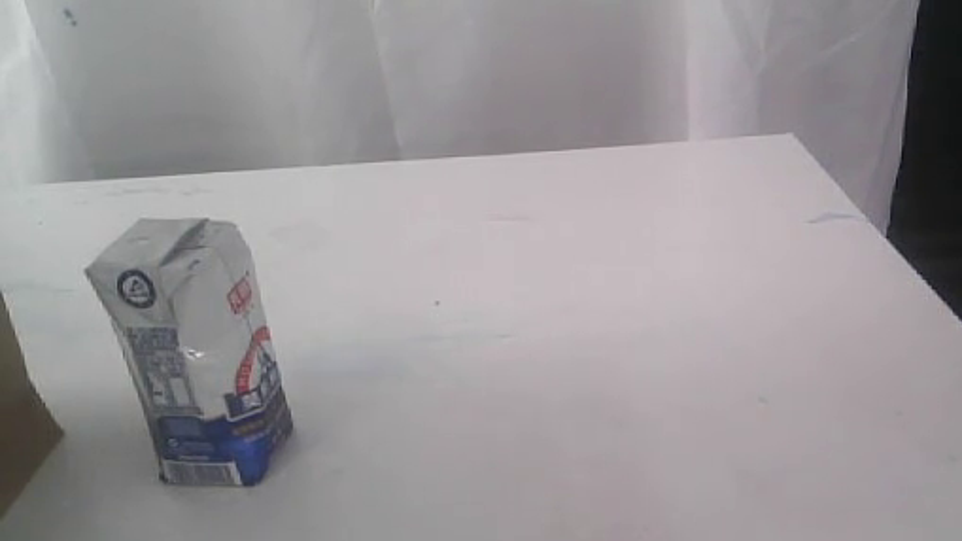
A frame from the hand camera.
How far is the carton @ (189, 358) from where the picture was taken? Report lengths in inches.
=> 14.3 in from the camera.
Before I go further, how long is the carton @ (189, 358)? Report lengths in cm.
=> I'd guess 11.3 cm.
